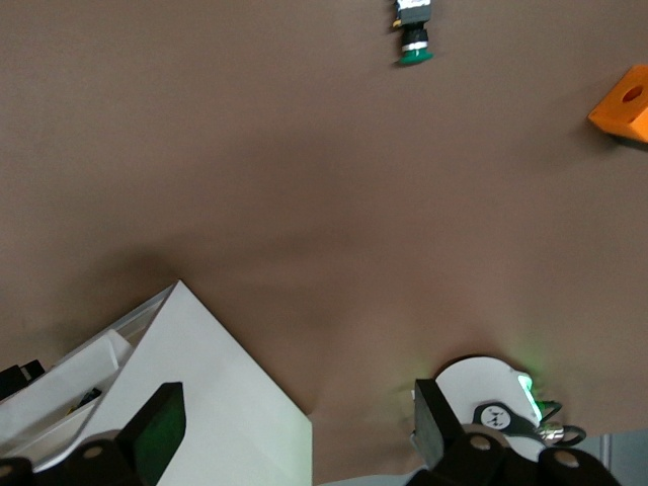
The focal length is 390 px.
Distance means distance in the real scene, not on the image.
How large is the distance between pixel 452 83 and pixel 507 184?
15.5 cm

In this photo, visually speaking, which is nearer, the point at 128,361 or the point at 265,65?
the point at 128,361

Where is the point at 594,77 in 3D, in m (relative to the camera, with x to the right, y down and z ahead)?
(0.321, -0.200, 0.464)

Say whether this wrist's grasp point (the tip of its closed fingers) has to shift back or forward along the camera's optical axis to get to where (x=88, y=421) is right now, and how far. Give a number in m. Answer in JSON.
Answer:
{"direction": "forward", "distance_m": 0.177}

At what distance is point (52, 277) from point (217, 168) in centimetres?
31.0

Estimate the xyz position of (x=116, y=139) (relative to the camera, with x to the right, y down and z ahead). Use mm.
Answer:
(-264, -133, 491)

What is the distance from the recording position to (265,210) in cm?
53.3

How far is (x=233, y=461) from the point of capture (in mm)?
470

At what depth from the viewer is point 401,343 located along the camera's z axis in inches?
24.97

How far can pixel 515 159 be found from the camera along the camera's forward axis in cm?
50.7

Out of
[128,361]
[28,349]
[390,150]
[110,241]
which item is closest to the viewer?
[128,361]

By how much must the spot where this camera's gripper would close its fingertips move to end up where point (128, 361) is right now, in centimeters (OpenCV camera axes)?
(-20.0, 6.5, 24.9)

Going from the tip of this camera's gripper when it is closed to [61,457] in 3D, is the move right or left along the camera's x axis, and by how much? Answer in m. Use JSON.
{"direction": "left", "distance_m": 0.210}

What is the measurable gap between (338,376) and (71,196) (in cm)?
48.4

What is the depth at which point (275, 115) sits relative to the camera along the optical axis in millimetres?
481

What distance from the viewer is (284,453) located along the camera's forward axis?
1.867 feet

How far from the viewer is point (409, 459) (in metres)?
0.76

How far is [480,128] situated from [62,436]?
23.25 inches

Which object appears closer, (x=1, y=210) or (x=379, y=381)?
(x=1, y=210)

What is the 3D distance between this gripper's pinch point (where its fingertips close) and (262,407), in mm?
465

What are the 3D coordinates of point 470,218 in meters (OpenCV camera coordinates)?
(0.199, -0.037, 0.541)

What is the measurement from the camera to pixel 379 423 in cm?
71.4

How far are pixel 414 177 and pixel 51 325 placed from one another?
599 mm

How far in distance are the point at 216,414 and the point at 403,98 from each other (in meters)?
0.45

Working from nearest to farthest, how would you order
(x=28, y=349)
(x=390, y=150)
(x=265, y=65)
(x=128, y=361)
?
(x=128, y=361) < (x=265, y=65) < (x=390, y=150) < (x=28, y=349)

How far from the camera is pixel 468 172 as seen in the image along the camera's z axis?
1.685ft

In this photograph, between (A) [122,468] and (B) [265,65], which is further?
(B) [265,65]
